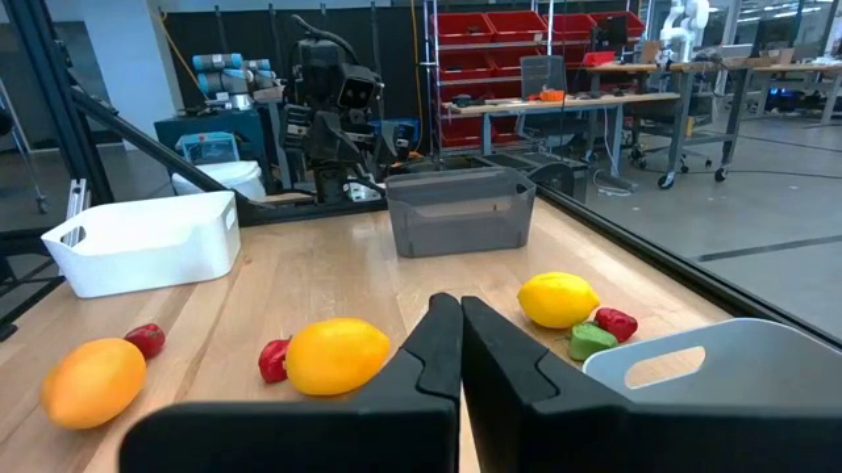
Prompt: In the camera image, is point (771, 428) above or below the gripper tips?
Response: Below.

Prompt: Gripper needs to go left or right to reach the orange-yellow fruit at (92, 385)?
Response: Left.

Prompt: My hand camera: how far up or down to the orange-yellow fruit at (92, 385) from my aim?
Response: 5.8 inches down.

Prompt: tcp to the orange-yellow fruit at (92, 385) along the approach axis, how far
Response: About 5.8 inches.

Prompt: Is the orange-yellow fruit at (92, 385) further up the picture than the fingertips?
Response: No.

